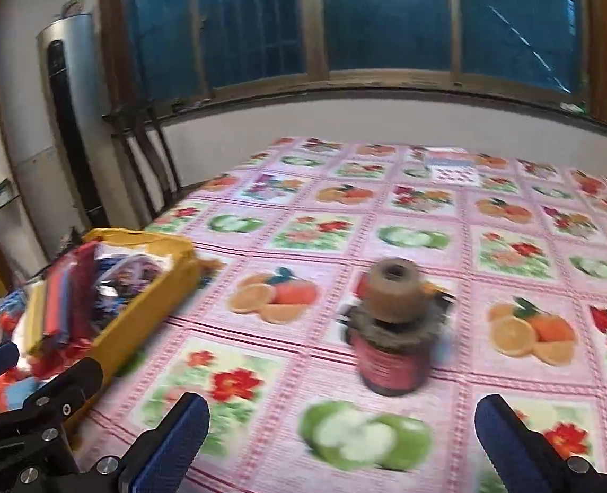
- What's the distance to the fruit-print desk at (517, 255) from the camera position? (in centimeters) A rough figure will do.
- Approx. 30 cm.
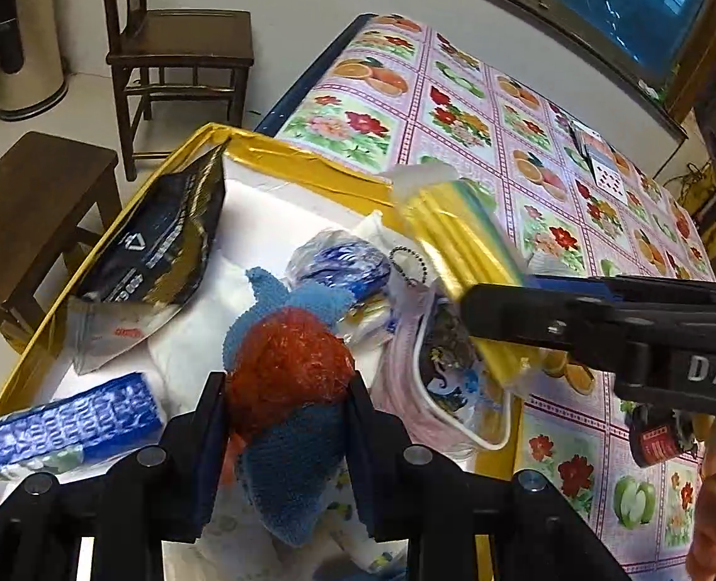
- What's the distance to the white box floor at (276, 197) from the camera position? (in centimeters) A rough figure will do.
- Approx. 24 cm.
